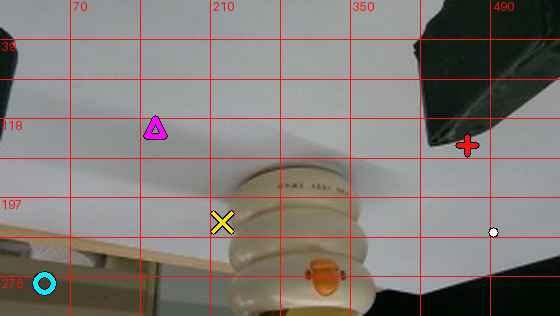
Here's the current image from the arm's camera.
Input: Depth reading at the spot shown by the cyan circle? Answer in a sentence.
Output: From the viewpoint of this photo, the spot shown by the cyan circle is 129.9 centimeters away.
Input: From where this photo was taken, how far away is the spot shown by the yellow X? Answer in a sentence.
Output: Relative to the camera, the spot shown by the yellow X sits at a depth of 39.9 centimeters.
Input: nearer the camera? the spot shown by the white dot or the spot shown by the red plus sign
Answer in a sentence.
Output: Between the spot shown by the white dot and the spot shown by the red plus sign, the lens is nearest to the spot shown by the red plus sign.
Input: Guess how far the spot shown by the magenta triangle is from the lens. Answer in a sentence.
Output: The spot shown by the magenta triangle is at a depth of 26.3 centimeters.
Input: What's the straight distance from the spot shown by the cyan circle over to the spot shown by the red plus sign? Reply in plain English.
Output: Straight-line distance, the spot shown by the cyan circle to the spot shown by the red plus sign: 137.6 centimeters.
